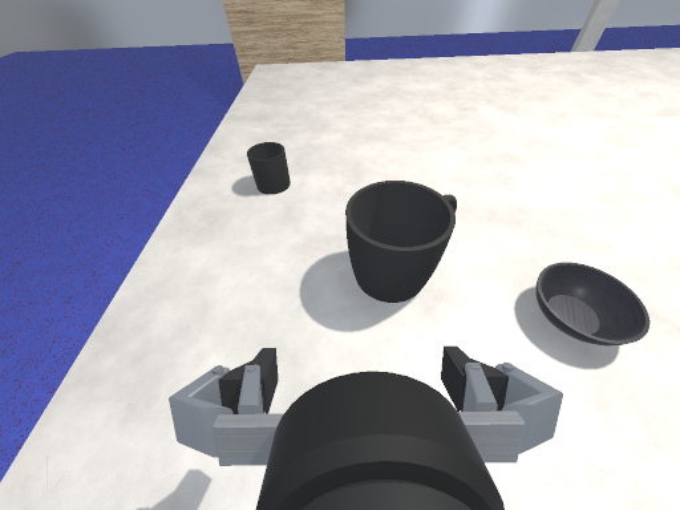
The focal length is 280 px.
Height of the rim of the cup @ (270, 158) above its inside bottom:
5 centimeters
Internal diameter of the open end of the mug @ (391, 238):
9 centimeters
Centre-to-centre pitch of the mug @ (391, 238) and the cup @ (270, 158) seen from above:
24 centimeters
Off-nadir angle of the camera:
42°
